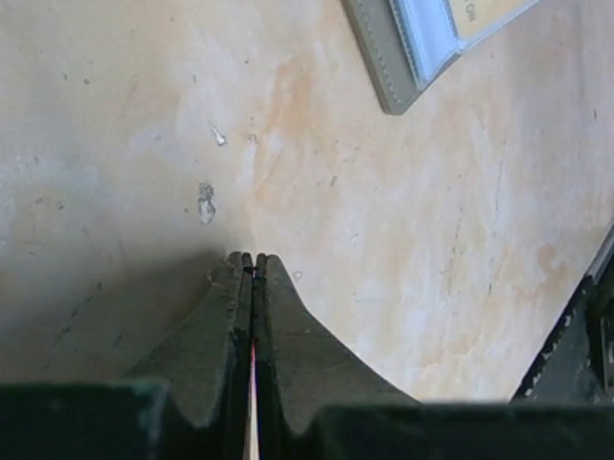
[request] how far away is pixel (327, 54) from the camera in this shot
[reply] 17.5 cm
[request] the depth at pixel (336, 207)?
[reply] 18.6 cm
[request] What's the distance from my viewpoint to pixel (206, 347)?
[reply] 9.2 cm
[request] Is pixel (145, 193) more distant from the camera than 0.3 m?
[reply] no
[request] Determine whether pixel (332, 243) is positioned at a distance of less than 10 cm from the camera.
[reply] no
